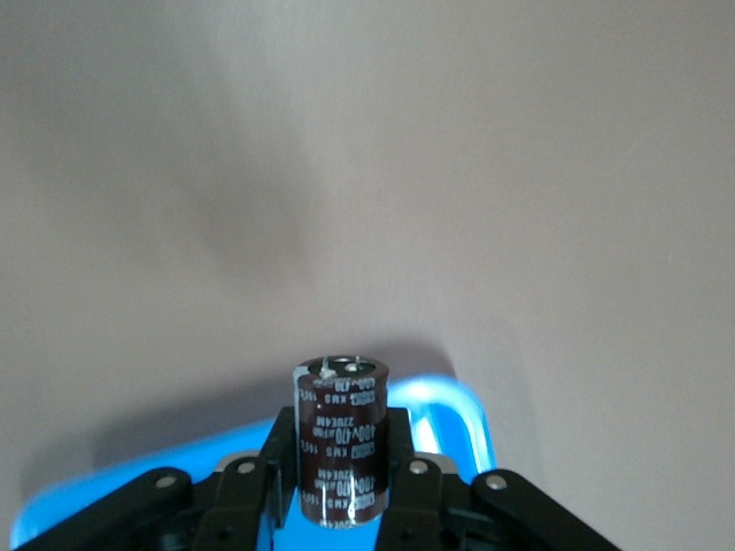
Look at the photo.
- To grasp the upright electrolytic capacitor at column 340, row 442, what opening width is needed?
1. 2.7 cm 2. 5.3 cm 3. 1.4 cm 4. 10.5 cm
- 1.
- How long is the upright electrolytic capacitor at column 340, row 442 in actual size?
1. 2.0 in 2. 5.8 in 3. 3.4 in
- 1.
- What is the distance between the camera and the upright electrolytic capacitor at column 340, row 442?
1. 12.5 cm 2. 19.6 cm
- 1.
